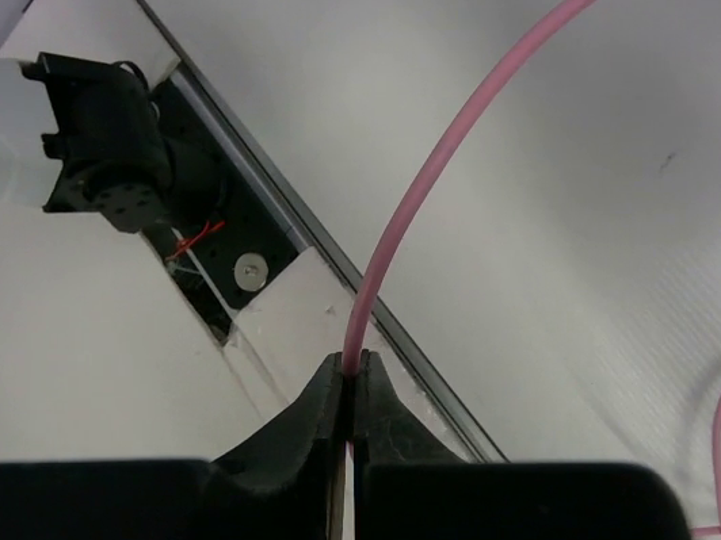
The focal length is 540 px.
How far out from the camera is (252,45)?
1.409 ft

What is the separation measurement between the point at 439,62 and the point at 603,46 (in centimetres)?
10.3

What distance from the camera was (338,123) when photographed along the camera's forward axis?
39.4cm

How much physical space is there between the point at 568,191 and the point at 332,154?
16.6 cm

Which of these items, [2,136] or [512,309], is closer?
[2,136]

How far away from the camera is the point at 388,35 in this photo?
0.38 meters

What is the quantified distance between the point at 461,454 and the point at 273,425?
10.78 inches

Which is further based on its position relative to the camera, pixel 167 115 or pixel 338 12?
pixel 167 115

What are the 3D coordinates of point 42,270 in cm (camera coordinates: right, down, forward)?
(-30.5, 0.0, 51.7)

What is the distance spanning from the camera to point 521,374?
33.0 centimetres

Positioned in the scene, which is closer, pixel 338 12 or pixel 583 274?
pixel 583 274

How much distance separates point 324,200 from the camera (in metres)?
0.40

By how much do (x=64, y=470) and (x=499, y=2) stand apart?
384 millimetres

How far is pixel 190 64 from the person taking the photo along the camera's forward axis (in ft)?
1.49

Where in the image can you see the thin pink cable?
(466,127)

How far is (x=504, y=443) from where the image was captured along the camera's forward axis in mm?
331

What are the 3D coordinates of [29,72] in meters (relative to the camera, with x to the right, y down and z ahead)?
(-0.175, -0.104, 0.289)

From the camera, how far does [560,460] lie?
1.040 ft
